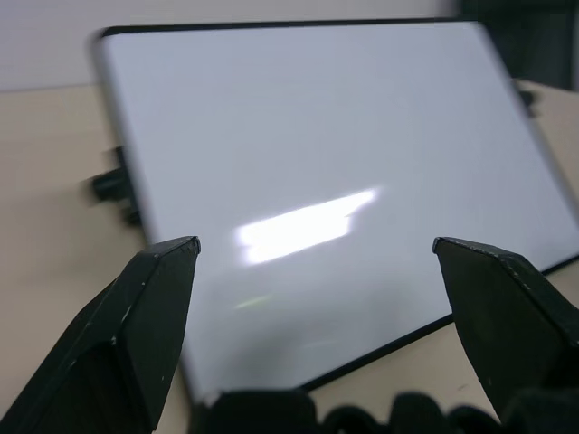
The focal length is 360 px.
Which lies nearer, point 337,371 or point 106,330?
point 106,330

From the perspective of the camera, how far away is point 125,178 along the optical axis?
16.7 centimetres

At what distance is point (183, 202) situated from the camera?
16.9 centimetres

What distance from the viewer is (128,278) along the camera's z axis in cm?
7.0

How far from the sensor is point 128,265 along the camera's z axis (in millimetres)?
74

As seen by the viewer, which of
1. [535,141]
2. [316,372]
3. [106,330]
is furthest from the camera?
[535,141]

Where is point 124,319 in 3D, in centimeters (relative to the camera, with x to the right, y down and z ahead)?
(-2.9, 1.8, 6.1)

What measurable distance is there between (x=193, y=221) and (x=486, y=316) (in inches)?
5.02

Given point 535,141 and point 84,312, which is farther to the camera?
point 535,141

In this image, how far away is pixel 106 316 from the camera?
0.062 meters

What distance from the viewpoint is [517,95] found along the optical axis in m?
0.279

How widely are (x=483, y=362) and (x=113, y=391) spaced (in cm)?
7.6

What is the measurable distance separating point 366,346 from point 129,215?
129mm

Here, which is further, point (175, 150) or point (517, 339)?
point (175, 150)

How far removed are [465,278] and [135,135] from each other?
0.511ft

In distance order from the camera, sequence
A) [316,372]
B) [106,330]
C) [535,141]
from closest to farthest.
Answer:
[106,330] → [316,372] → [535,141]

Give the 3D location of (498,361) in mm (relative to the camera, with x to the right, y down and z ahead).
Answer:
(44, 30, 74)

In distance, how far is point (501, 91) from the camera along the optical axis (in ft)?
0.895

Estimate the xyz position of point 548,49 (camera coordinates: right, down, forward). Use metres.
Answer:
(0.610, -0.400, 0.828)

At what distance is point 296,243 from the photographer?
0.180 metres

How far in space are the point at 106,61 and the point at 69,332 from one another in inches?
6.53

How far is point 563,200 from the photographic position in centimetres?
25.8

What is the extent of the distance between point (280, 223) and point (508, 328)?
122 millimetres
